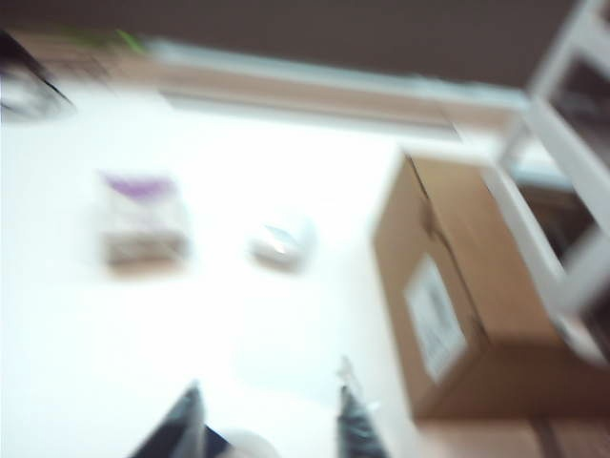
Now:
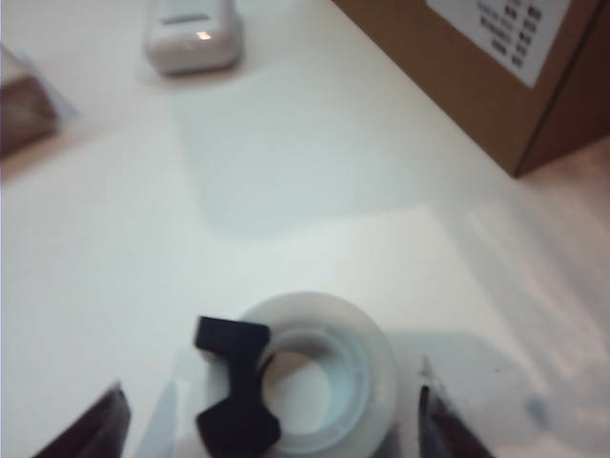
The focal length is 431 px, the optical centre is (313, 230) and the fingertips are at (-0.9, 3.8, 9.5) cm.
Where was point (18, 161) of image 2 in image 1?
[147, 268]
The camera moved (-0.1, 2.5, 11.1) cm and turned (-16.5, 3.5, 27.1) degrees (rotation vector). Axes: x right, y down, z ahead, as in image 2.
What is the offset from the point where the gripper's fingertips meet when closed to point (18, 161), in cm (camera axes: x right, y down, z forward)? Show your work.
Match in image 1: (147, 268)
Lens distortion: small
With the camera's turn undone = (147, 268) rotated by (16.5, -3.5, -27.1) degrees = (126, 226)
Parallax in x = 126 - 18 = 108 px
Pixels from centre = 126 - 313 = -187 px
Depth = (focal length × move right - pixels from centre × move ahead) / parallax = (431 × (-0.1) - (-187) × 11.1) / 108 = (-43.1 - (-2075.7)) / 108 = 2032.6 / 108 = 18.8 cm
Right of the camera = (x - centre x) × depth / focal length = (18 - 313) × 18.8 / 431 = -12.9 cm
Down from the camera = (y - centre y) × depth / focal length = (161 - 230) × 18.8 / 431 = -3.0 cm
From the fingertips = (right, down, depth) - fingertips = (-12.9, -3.0, 18.8) - (-0.9, 3.8, 9.5) = (-12.0, -6.8, 9.3) cm
If I closed now, would that point be between the fingertips? no
